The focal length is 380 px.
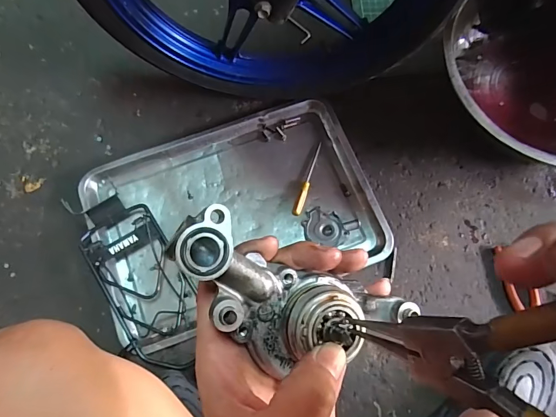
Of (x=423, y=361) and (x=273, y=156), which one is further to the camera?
(x=273, y=156)

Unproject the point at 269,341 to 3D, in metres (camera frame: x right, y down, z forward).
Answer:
(-0.004, 0.069, 0.199)

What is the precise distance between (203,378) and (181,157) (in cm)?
58.0

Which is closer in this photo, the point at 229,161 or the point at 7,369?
the point at 7,369

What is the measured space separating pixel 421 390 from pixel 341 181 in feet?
1.23

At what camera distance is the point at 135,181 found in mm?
711

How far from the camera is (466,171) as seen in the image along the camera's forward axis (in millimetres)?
718

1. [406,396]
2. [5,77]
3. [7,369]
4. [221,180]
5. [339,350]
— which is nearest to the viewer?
[339,350]

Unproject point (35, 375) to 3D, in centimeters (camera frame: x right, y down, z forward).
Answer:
(-16.2, 11.2, 25.8)

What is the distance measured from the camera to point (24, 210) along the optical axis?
71.3cm

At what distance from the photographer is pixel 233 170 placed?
0.72 metres

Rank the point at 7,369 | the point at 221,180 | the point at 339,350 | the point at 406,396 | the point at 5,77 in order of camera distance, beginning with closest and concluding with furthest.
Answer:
the point at 339,350
the point at 7,369
the point at 406,396
the point at 221,180
the point at 5,77

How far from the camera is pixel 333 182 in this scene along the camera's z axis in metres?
0.71

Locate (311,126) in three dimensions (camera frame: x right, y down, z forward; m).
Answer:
(0.065, -0.159, 0.740)

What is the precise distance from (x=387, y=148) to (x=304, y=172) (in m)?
0.16

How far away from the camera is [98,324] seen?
0.65 m

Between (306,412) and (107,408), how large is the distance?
0.629 ft

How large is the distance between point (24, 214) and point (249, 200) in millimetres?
417

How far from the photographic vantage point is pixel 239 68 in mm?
692

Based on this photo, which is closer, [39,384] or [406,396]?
[39,384]

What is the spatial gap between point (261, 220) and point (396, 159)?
280 mm

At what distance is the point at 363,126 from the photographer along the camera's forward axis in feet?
2.33

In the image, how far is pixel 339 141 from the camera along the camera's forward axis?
0.72m
